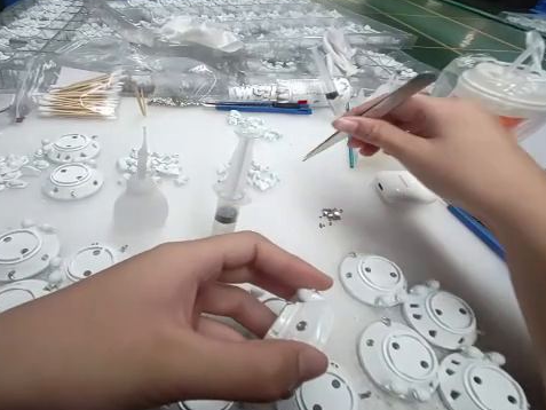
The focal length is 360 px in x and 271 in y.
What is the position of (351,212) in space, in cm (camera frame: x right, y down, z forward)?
(6.2, 0.5, 31.2)

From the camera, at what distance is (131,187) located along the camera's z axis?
217 mm

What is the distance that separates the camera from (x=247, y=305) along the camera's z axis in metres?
0.19

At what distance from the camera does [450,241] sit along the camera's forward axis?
310 mm

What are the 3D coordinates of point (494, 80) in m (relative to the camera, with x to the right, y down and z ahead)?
(0.188, -0.140, 0.301)

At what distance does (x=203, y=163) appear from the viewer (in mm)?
315

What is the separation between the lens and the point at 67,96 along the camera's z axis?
32.0 cm

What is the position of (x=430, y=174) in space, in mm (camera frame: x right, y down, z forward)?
(82, -23, 198)

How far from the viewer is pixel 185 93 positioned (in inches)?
14.38

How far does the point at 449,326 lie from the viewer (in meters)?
0.25

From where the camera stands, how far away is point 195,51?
0.40 meters

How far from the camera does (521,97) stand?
293 millimetres
